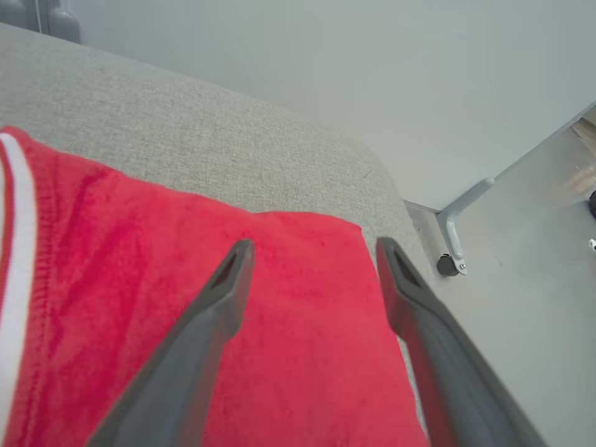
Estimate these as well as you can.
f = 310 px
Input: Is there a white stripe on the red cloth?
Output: Yes, a white stripe runs along its left side.
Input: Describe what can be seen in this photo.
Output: Two dark gripper fingers reach in from the bottom over a piece of red cloth with a white stripe near its left edge. The cloth lies on a speckled grey surface with a rounded end. Beyond it is a plain pale area, with a metal leg ending in a dark wheel or foot on the right.
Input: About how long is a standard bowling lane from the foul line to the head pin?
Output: It is about 18 metres, or 60 feet, long.
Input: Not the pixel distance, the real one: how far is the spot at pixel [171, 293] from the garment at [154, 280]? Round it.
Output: Approx. 1 centimetre.
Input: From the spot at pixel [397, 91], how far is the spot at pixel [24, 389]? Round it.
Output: Approx. 71 centimetres.
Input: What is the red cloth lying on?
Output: A grey, fabric-like surface.
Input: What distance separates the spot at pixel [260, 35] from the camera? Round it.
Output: Approx. 52 centimetres.
